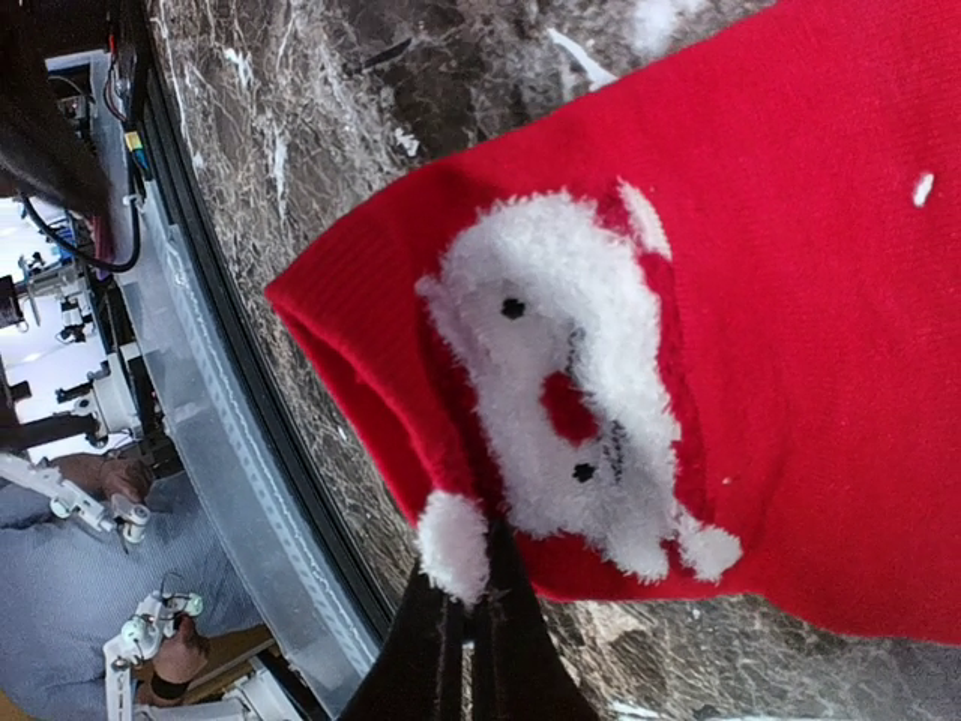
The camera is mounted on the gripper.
(1) Would tapping the sock at column 649, row 326 from the left move it closer to the middle of the image?
Solution: No
(2) Would a gripper nudging the sock at column 649, row 326 straight to the image's vertical midline push it left or right?
Solution: Left
